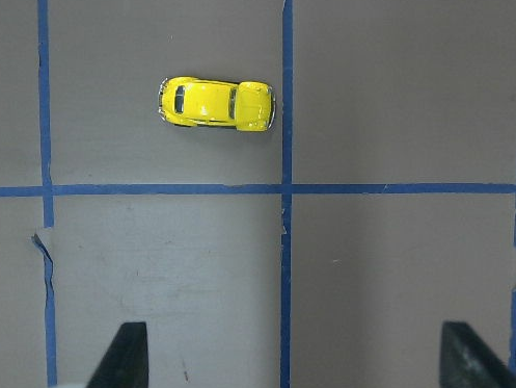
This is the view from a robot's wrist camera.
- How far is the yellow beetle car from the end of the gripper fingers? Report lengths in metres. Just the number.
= 0.320
